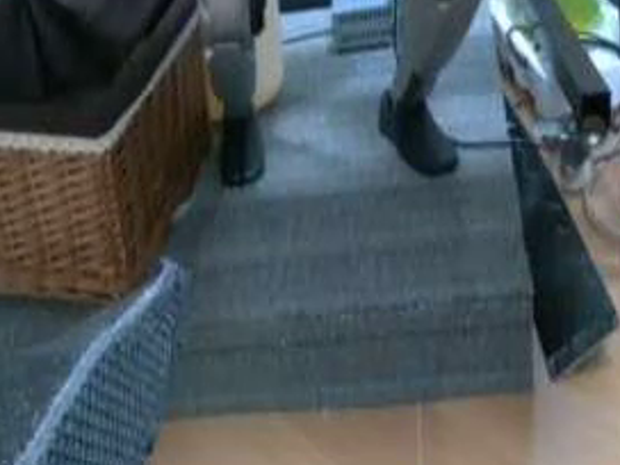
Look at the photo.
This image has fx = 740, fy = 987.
how far away is point 302,142 from the wicker basket at 46,117
Roughly is fine.
~459 millimeters

Quick one: depth of the wicker basket at 46,117? Roughly is fine.
~982 millimeters

please estimate depth for point 566,461
Roughly is fine.
~844 millimeters

